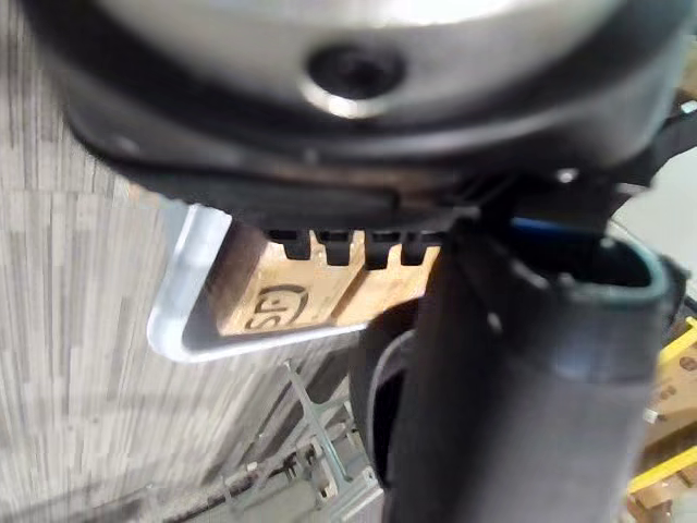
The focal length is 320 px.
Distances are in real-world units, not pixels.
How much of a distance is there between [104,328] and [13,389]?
0.377m

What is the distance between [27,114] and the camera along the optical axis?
59.8cm

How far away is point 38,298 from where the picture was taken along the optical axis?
0.898m

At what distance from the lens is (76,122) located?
0.049 meters

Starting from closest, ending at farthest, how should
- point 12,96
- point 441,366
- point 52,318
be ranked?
point 441,366 → point 12,96 → point 52,318

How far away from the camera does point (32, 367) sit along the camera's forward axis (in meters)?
1.077

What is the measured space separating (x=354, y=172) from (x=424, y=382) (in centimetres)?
4.3

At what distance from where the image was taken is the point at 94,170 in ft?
2.424

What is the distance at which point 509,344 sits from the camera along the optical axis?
0.159 ft

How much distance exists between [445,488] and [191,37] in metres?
0.080

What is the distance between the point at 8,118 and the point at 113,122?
0.870 meters

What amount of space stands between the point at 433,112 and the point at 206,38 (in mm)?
31

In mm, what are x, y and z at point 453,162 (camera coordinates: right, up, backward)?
(14, 17, -49)

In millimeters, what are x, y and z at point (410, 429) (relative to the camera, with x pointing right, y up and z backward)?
(10, -32, -70)

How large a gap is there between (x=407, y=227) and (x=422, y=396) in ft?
0.114

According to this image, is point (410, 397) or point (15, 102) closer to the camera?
point (410, 397)

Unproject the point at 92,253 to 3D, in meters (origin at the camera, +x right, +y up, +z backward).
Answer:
(-0.744, 0.070, -0.890)

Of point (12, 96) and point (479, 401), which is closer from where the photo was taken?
point (479, 401)

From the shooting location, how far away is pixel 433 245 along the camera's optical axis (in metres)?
0.105

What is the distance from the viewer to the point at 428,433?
63 millimetres

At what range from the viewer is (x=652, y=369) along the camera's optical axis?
0.045 m

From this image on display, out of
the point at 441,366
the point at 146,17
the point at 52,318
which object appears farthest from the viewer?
the point at 52,318

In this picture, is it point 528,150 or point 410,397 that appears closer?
point 528,150
